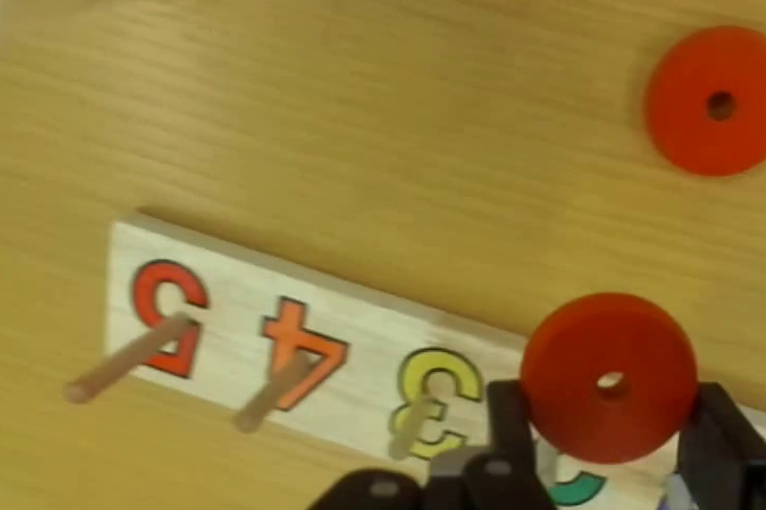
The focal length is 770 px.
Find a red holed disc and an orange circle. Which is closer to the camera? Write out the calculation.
Red holed disc: pixel (611, 336), depth ≈ 15.7 cm
Orange circle: pixel (722, 93), depth ≈ 19.7 cm
Depths: 15.7 < 19.7
Answer: red holed disc
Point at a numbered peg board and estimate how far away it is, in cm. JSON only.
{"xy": [387, 345], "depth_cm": 23.9}
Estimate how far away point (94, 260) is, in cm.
25.7
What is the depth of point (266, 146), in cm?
22.9
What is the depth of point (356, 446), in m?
0.255
